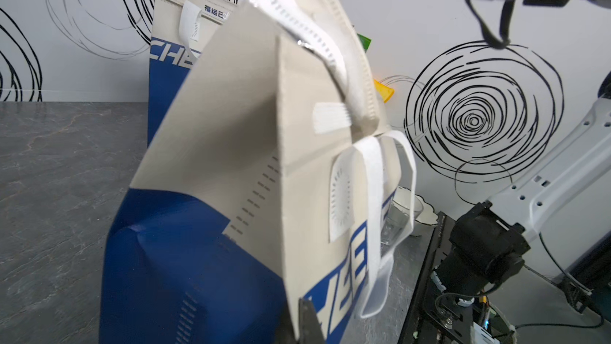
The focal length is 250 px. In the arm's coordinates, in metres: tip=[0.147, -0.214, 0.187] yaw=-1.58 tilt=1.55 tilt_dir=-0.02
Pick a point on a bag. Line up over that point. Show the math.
Bag: pixel (184, 26)
Where the gripper would land: (296, 311)
Gap right in the picture ≈ -0.200 m
Gap up in the picture ≈ 0.384 m
Picture right, in the arm's axes = (cos(yaw), sin(yaw)) = (cos(-1.58), sin(-1.58)) = (-0.009, -1.000)
Picture up, in the arm's axes = (-sin(yaw), cos(yaw)) = (1.000, -0.009)
Move = gap right × picture right + gap up × picture up = -0.200 × (-0.009, -1.000) + 0.384 × (1.000, -0.009) = (0.386, 0.197) m
Goal = tip + move = (0.147, -0.214) + (0.386, 0.197) = (0.533, -0.017) m
Length of the move = √(0.386² + 0.197²) = 0.433 m
Already lined up (within 0.02 m)? 0.433 ≥ 0.02, so no
